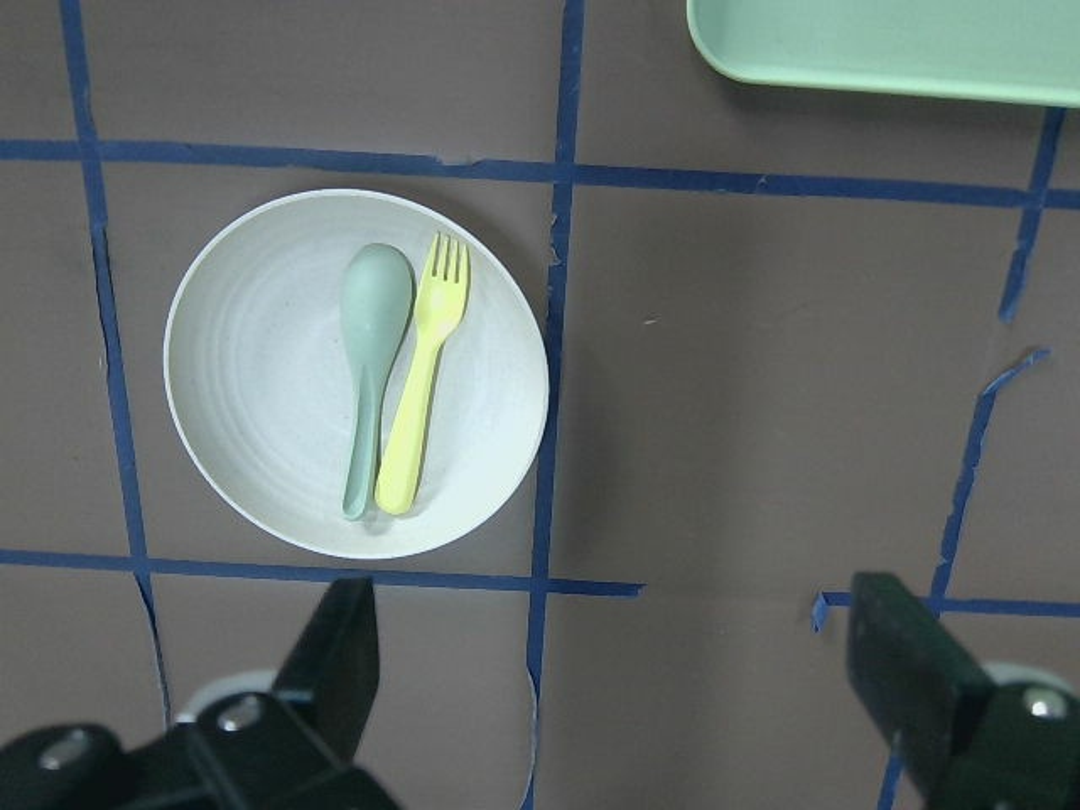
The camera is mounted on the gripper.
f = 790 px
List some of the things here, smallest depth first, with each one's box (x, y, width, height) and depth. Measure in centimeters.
1. light green tray: [687, 0, 393, 106], 37.6 cm
2. green spoon: [341, 245, 72, 275], 39.9 cm
3. yellow fork: [375, 233, 94, 282], 40.5 cm
4. white plate: [164, 189, 384, 370], 42.7 cm

